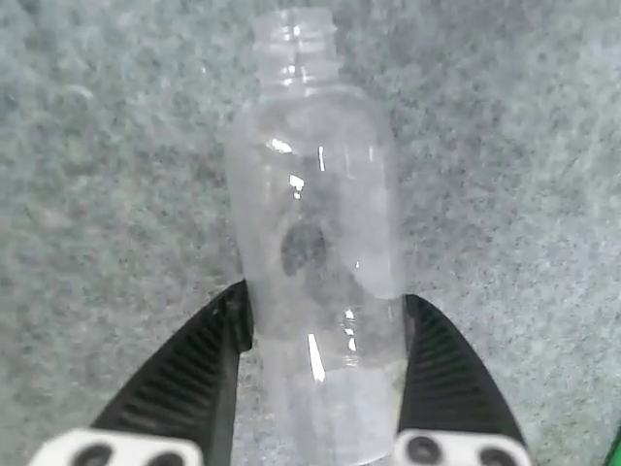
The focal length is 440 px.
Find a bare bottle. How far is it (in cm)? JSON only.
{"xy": [316, 223], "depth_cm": 11.8}
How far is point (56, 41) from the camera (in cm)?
10.3
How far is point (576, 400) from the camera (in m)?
0.175
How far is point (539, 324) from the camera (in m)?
0.158
